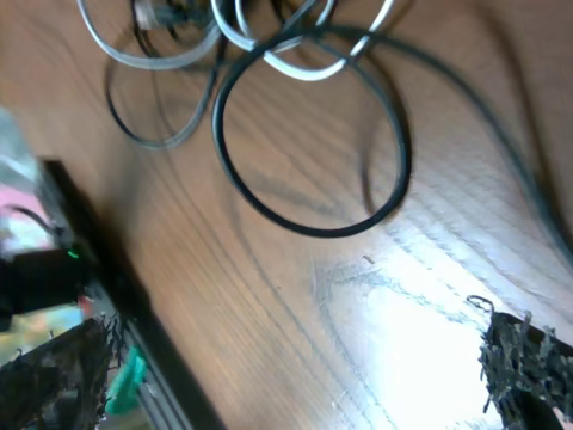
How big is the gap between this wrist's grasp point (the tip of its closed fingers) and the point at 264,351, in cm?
16.6

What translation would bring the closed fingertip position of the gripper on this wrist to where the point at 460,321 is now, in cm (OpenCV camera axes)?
(7.2, 1.0, 6.6)

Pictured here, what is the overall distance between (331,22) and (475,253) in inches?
5.14

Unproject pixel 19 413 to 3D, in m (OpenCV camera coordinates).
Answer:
(-0.046, 0.034, 0.067)

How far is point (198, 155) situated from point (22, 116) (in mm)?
539

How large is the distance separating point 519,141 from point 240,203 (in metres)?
0.165

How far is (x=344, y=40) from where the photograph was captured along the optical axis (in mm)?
189

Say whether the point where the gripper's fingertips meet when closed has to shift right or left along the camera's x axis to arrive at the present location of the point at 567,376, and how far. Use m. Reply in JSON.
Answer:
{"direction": "right", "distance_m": 0.050}

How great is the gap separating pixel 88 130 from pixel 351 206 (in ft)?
1.199

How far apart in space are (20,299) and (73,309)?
52 mm

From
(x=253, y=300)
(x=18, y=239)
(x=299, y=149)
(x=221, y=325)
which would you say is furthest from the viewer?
(x=18, y=239)

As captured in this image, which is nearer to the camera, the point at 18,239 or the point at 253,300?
the point at 253,300

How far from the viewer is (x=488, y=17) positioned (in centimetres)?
14.3

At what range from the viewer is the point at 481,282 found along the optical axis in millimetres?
153

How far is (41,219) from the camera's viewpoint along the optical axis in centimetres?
48.8

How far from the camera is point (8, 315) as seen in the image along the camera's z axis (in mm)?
345

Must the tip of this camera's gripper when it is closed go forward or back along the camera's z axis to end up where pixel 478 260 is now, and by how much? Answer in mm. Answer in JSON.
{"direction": "forward", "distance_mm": 59}

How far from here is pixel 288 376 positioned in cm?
23.7

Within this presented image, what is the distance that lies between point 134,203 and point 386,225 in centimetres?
27.0

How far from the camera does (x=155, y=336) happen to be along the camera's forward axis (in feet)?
1.134

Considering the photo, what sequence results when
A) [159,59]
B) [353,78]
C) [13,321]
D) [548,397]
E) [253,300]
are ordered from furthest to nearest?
[13,321] → [159,59] → [253,300] → [353,78] → [548,397]

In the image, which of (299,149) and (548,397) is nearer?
(548,397)

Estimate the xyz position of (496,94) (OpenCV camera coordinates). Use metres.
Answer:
(0.079, -0.045, 0.144)

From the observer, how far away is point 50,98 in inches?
20.79

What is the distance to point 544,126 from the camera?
0.439ft

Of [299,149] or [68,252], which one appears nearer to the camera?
[299,149]

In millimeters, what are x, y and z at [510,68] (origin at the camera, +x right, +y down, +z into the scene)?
(82, -54, 140)
